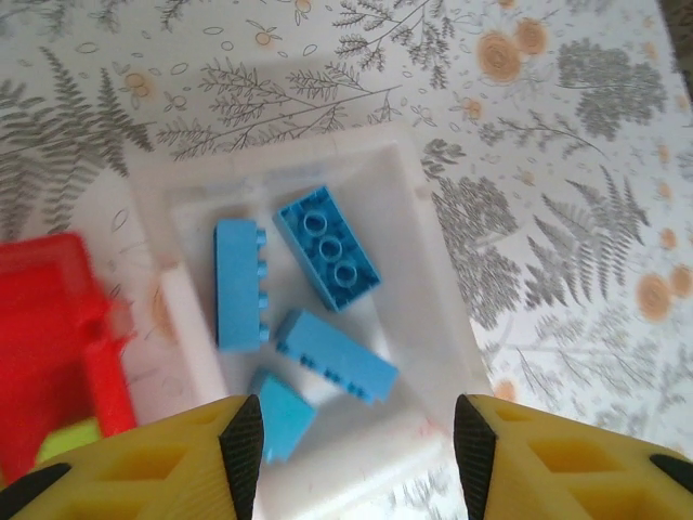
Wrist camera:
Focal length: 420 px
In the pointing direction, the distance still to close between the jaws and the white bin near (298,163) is 10.4 cm.
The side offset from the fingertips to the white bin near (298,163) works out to 2.3 cm to the left.
